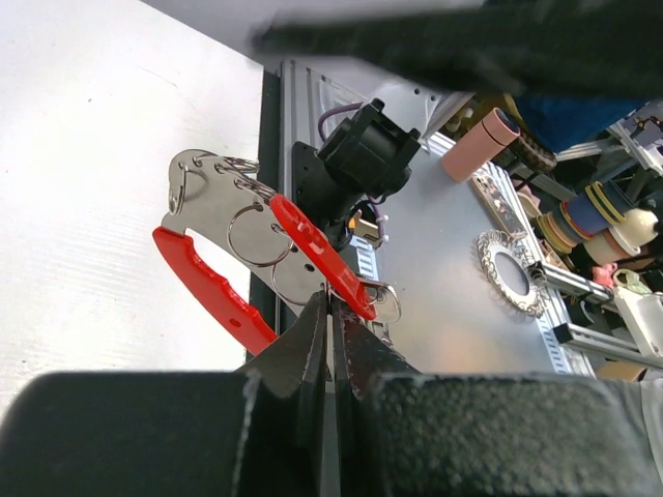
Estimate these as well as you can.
1. I'm checking: point (526,163) further than 0.82 meters from the camera? Format: JSON
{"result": true}
2. Compare point (156,156) with point (485,224): which one is closer to the camera? Format: JSON
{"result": "point (156,156)"}
3. point (348,120) vs point (376,339), which is further away
Format: JSON
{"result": "point (348,120)"}
4. How far does point (221,312) lie from the point of view of this shot, in meters? Format: JSON
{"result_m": 0.162}
5. how far away is point (359,98) from the camera in this shot
Use meters. Format: JSON
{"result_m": 0.726}
6. How far are point (156,156) and point (348,120) from each other, in meters? Format: JSON
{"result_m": 0.197}
7. In the actual world, point (221,312) is how far from point (359,98), in meters? Format: JSON
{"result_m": 0.646}
